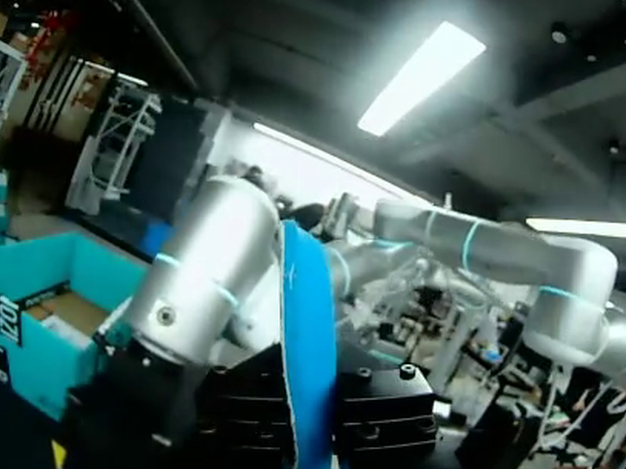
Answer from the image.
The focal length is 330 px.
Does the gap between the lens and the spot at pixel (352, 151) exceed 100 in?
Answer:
yes
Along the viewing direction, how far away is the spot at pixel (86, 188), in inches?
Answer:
130.6 in
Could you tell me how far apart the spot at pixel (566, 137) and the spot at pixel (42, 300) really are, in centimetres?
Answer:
367.3 cm
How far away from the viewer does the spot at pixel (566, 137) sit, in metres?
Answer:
2.301 m
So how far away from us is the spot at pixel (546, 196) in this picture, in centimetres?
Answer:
354.3 cm
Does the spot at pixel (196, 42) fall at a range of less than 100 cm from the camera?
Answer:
no
